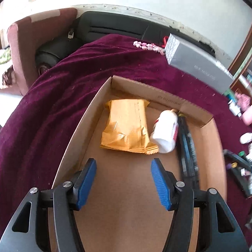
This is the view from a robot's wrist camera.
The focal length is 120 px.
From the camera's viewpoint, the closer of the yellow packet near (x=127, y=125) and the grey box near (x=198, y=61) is the yellow packet.
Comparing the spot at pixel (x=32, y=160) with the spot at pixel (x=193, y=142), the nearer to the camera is the spot at pixel (x=32, y=160).
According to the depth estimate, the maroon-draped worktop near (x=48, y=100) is 151 millimetres from the camera.
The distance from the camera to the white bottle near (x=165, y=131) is 131 millimetres.
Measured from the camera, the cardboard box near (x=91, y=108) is 127 millimetres away.
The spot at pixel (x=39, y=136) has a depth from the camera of 122 millimetres.
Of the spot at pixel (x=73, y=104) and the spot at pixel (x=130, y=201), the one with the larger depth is the spot at pixel (x=73, y=104).
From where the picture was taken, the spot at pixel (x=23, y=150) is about 104 millimetres away.
